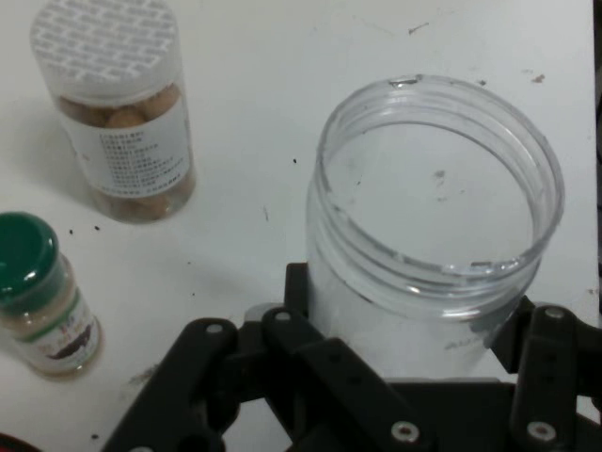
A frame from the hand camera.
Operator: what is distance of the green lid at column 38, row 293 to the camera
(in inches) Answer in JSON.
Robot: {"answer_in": 8.6}
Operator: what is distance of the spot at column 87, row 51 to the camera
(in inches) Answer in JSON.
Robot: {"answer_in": 9.8}
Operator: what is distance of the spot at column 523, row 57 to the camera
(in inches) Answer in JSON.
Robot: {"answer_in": 17.5}
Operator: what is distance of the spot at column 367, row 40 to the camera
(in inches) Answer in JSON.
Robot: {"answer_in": 17.3}
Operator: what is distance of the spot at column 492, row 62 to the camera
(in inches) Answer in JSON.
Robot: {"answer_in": 17.2}
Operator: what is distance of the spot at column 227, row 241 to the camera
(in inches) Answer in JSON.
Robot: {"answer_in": 13.4}
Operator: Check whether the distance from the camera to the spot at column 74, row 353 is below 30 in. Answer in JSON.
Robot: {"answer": true}
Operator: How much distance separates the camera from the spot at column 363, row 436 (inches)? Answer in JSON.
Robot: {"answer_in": 3.7}
